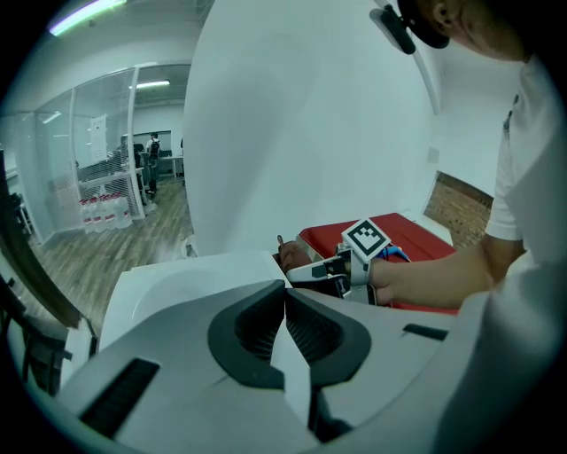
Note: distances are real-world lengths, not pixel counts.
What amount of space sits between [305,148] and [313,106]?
13.2 centimetres

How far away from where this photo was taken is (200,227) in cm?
34.2

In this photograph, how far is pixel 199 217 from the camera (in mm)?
329

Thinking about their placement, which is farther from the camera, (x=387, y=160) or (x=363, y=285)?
(x=387, y=160)

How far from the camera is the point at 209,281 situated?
0.534 feet

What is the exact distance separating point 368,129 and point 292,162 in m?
0.414

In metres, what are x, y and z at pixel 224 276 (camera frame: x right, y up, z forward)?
(-0.089, -0.079, 0.182)

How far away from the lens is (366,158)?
0.534 m

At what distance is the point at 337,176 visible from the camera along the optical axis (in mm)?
499

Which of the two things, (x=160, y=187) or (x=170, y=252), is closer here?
(x=170, y=252)

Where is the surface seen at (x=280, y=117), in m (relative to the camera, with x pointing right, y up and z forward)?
(-0.010, 0.280, 0.300)

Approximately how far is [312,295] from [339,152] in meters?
0.513

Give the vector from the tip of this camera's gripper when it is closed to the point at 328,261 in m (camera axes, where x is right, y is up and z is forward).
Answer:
(0.067, -0.012, 0.109)

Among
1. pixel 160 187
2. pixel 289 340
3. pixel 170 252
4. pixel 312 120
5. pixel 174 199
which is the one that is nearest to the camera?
pixel 289 340

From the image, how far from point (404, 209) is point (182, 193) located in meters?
4.051

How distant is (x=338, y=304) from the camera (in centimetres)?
7.2

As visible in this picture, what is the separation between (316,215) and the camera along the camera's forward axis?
54.9 centimetres

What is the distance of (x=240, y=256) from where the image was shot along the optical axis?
0.241 metres

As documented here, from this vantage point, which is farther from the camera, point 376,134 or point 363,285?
point 376,134

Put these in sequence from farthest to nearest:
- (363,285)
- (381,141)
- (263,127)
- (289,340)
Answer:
(381,141), (263,127), (363,285), (289,340)

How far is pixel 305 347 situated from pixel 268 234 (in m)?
0.412

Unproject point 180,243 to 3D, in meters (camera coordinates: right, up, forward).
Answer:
(-1.220, -0.236, 1.335)

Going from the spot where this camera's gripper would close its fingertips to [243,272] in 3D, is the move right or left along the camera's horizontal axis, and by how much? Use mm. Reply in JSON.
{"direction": "left", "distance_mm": 75}

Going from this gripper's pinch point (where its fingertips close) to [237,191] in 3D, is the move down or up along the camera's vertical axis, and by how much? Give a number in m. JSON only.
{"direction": "up", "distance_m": 0.141}

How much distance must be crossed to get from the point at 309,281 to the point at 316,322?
159 mm

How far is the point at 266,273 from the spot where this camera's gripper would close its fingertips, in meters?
0.124

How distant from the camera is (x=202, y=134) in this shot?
240mm
